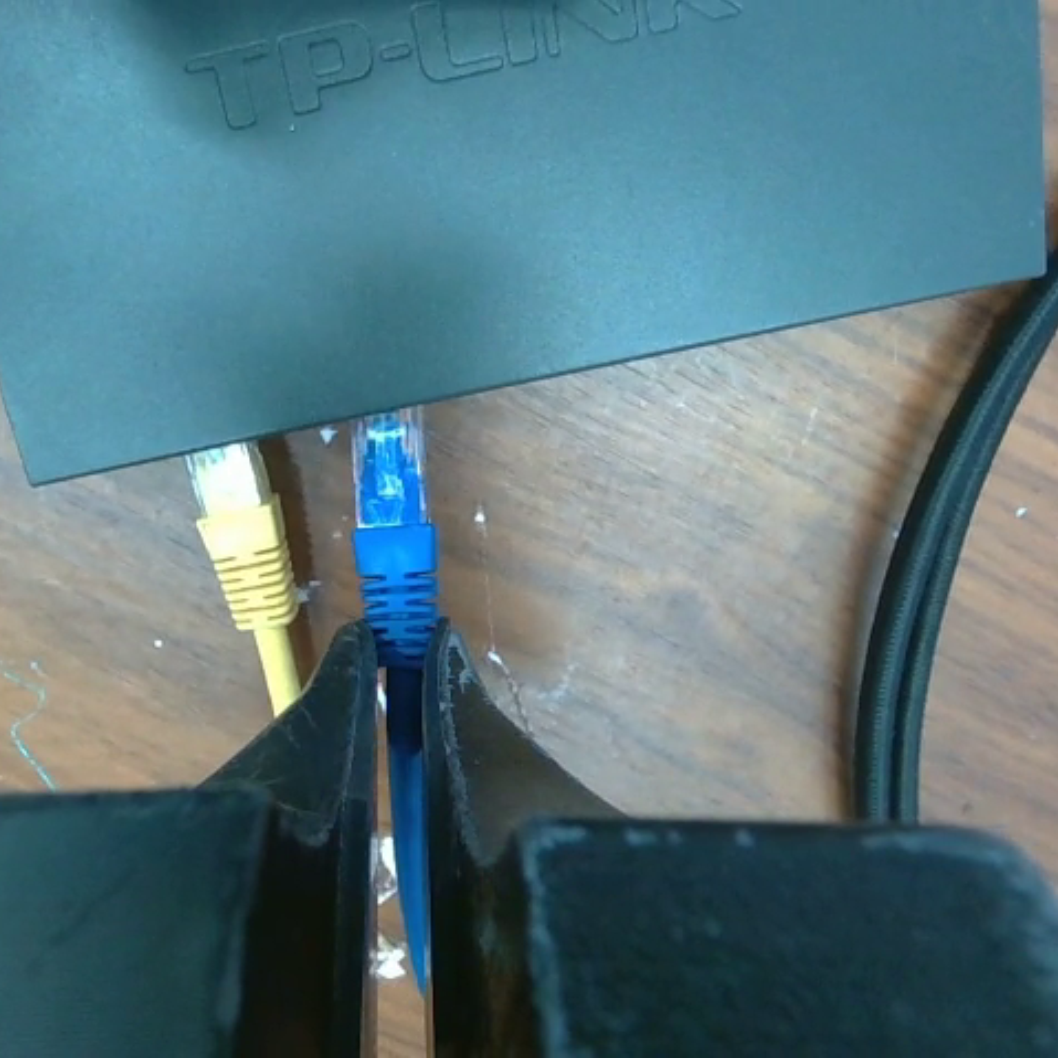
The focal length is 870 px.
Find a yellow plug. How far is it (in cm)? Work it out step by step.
Position in the image: (241, 526)
Endpoints: (223, 588), (291, 562)
Size in pixels = √((291 − 223)² + (588 − 562)²) = 73 px
True size ≈ 1.3 cm
Depth = focal length × true size / size in pixels = 870 × 1.3 / 73 = 15.5 cm
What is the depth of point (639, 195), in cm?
12.4
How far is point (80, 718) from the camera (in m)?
0.174
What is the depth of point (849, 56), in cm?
12.0
